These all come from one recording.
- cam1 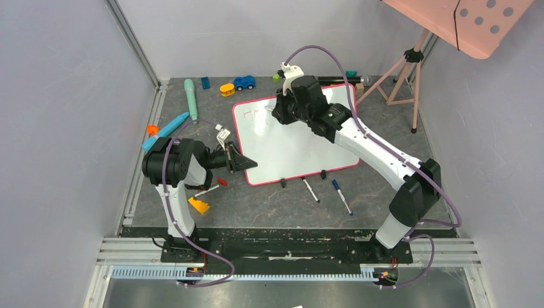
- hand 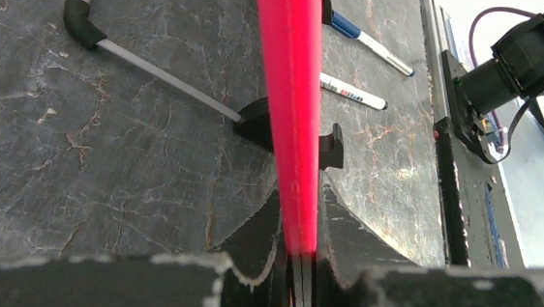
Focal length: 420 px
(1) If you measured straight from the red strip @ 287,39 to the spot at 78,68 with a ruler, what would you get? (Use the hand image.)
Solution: Around 0.169 metres
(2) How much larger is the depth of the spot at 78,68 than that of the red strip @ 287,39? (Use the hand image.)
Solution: Around 0.142 metres
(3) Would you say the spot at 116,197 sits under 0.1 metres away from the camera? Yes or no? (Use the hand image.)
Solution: No
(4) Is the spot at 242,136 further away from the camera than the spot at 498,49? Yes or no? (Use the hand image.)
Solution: No
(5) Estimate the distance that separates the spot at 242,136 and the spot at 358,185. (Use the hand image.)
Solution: Around 0.103 metres
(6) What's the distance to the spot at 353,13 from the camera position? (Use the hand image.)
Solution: Around 0.454 metres
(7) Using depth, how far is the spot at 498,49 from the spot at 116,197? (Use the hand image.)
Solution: Around 0.490 metres
